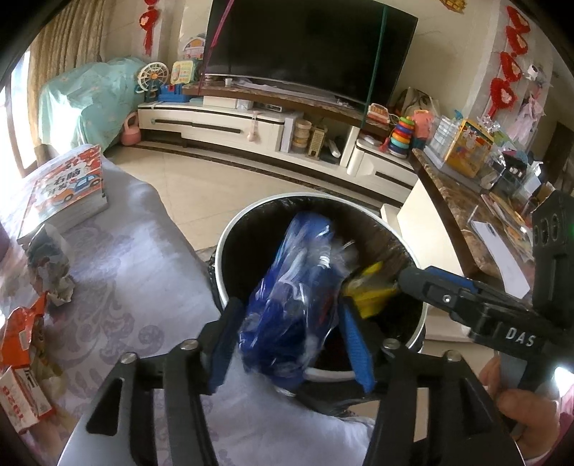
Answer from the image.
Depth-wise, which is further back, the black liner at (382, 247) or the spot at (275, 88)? The spot at (275, 88).
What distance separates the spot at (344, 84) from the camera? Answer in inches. 37.5 in.
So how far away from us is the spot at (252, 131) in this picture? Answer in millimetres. 1100 mm.
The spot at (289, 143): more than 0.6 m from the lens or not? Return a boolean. True
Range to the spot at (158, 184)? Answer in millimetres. 987 mm.
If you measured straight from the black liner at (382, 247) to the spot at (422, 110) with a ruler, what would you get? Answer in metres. 1.159 m.
